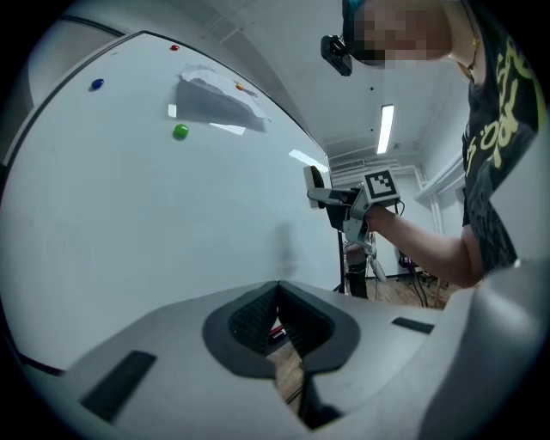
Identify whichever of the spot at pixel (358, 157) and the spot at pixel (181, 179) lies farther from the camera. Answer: The spot at pixel (358, 157)
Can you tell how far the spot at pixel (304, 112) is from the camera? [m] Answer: 2.140 metres
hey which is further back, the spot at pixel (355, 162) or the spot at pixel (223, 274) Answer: The spot at pixel (355, 162)
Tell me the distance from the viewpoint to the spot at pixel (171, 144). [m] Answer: 0.189 metres
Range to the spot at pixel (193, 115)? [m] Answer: 0.224 metres
